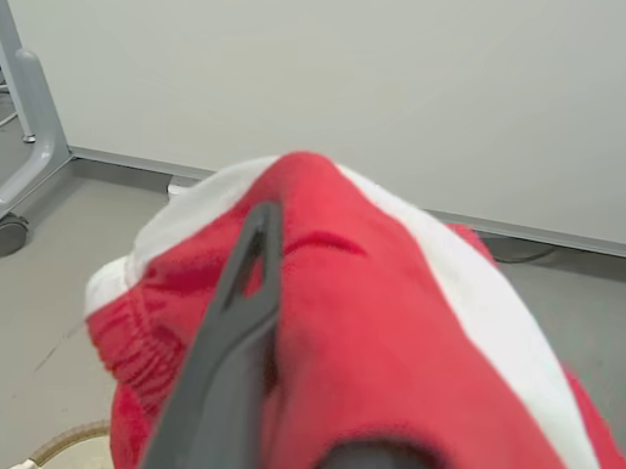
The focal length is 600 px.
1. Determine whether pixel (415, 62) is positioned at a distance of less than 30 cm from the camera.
no
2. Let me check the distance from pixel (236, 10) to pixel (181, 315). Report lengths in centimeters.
That's roughly 65.5 cm.
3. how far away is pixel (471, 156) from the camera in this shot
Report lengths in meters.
Pixel (471, 156) sits about 0.719 m away.
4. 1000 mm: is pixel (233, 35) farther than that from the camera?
no
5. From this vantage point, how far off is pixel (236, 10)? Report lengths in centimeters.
Roughly 68.6 cm.
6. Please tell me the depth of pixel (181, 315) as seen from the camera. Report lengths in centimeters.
The camera is 9.9 cm from pixel (181, 315).
